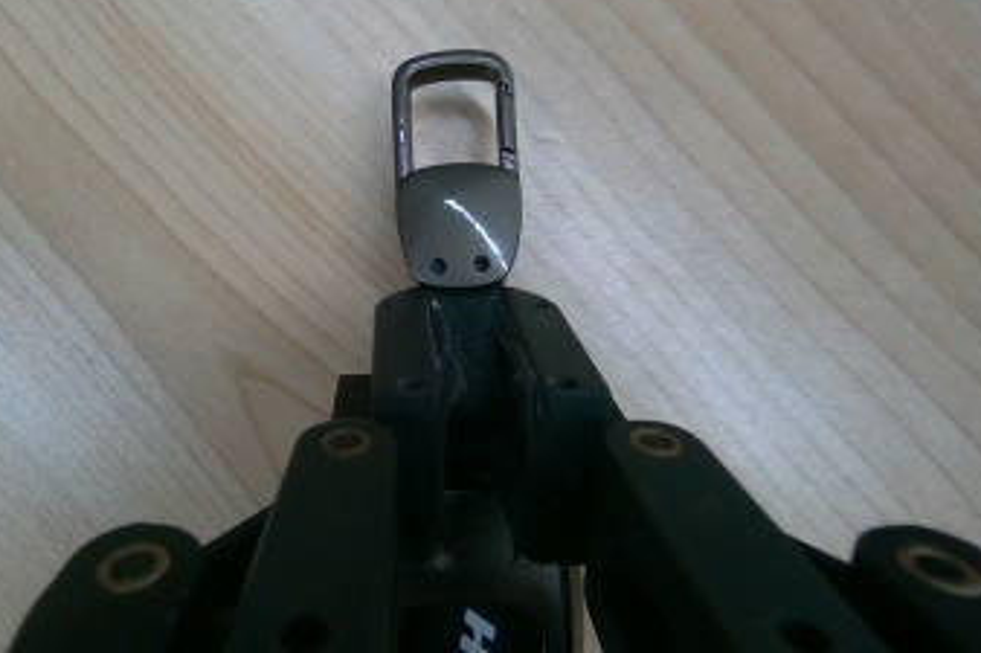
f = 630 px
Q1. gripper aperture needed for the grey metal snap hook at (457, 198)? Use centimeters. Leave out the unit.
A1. 1.7

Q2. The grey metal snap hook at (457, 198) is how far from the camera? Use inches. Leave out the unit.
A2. 3.3

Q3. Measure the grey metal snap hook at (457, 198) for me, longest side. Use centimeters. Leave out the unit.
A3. 3.3

